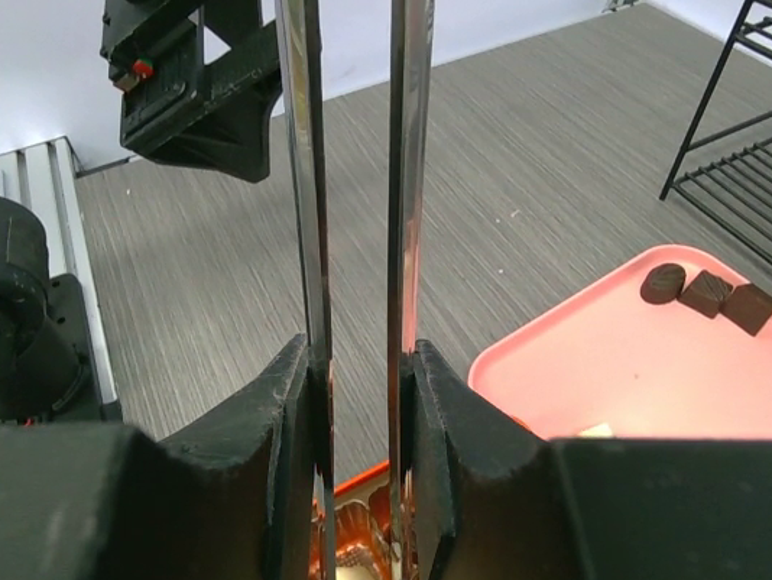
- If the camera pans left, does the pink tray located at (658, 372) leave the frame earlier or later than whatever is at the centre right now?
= earlier
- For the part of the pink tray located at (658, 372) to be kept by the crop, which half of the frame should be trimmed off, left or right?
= left
